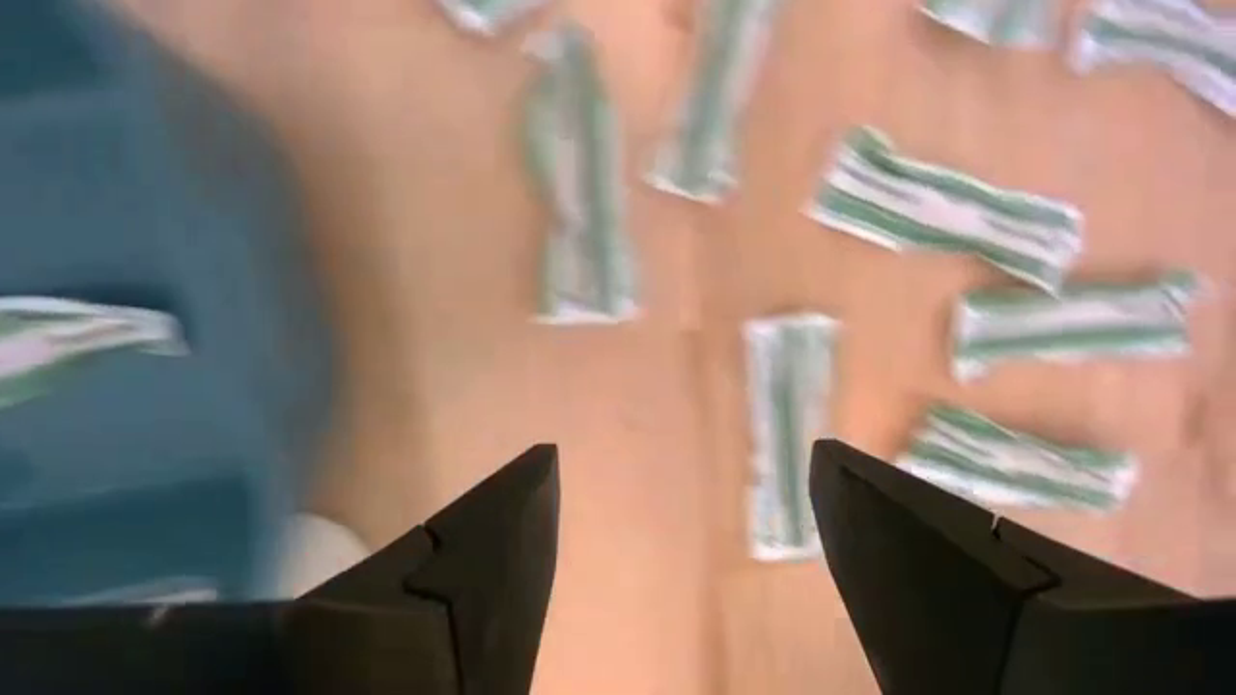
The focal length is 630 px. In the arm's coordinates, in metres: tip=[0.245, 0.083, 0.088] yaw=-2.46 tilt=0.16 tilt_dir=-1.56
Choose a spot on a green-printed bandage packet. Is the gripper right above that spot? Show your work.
Green-printed bandage packet: at (792, 338)
Where the gripper would land: (626, 350)
Gap right in the image ≈ 0.055 m
Gap up in the image ≈ 0.003 m
Image right, in the arm's axes = (cos(yaw), sin(yaw)) = (cos(-2.46), sin(-2.46)) = (-0.777, -0.630)
Image up, in the arm's axes = (-sin(yaw), cos(yaw)) = (0.630, -0.777)
Move = gap right × image right + gap up × image up = 0.055 × (-0.777, -0.630) + 0.003 × (0.630, -0.777) = (-0.041, -0.037) m
Target = tip + move = (0.245, 0.083) + (-0.041, -0.037) = (0.204, 0.046) m
Length of the move = √((-0.041)² + (-0.037)²) = 0.055 m
Lined up (within 0.02 m)? 0.055 ≥ 0.02, so no
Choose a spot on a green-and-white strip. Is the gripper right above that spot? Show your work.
Green-and-white strip: at (993, 464)
Where the gripper would land: (626, 350)
Gap right in the image ≈ 0.132 m
Gap up in the image ≈ -0.045 m
Image right, in the arm's axes = (cos(yaw), sin(yaw)) = (cos(-2.46), sin(-2.46)) = (-0.777, -0.630)
Image up, in the arm's axes = (-sin(yaw), cos(yaw)) = (0.630, -0.777)
Move = gap right × image right + gap up × image up = 0.132 × (-0.777, -0.630) + (-0.045) × (0.630, -0.777) = (-0.131, -0.048) m
Target = tip + move = (0.245, 0.083) + (-0.131, -0.048) = (0.114, 0.035) m
Length of the move = √((-0.131)² + (-0.048)²) = 0.140 m
Lined up (within 0.02 m)? 0.140 ≥ 0.02, so no
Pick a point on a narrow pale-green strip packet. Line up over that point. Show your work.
Narrow pale-green strip packet: at (572, 138)
Where the gripper would land: (626, 350)
Gap right in the image ≈ -0.016 m
Gap up in the image ≈ 0.064 m
Image right, in the arm's axes = (cos(yaw), sin(yaw)) = (cos(-2.46), sin(-2.46)) = (-0.777, -0.630)
Image up, in the arm's axes = (-sin(yaw), cos(yaw)) = (0.630, -0.777)
Move = gap right × image right + gap up × image up = -0.016 × (-0.777, -0.630) + 0.064 × (0.630, -0.777) = (0.053, -0.040) m
Target = tip + move = (0.245, 0.083) + (0.053, -0.040) = (0.298, 0.043) m
Length of the move = √(0.053² + (-0.040)²) = 0.066 m
Lined up already (within 0.02 m)? 0.066 ≥ 0.02, so no
